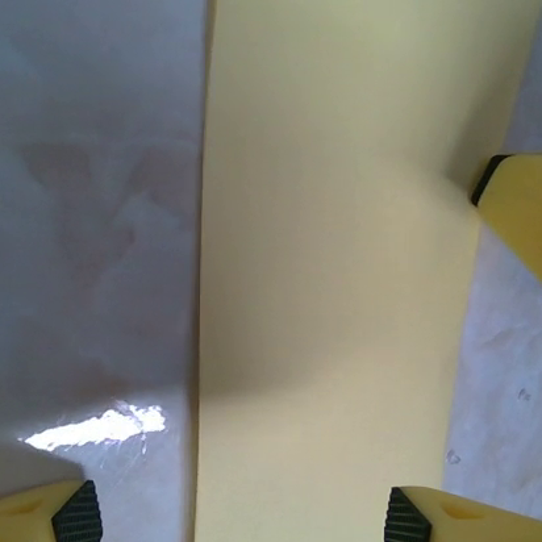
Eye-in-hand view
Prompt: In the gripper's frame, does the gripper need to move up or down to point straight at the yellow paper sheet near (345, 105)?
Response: It's up in the gripper's frame.

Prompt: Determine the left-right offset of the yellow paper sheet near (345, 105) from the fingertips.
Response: My estimate is 2.0 centimeters to the right.

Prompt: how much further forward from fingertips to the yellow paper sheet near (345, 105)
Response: 4.4 centimeters.

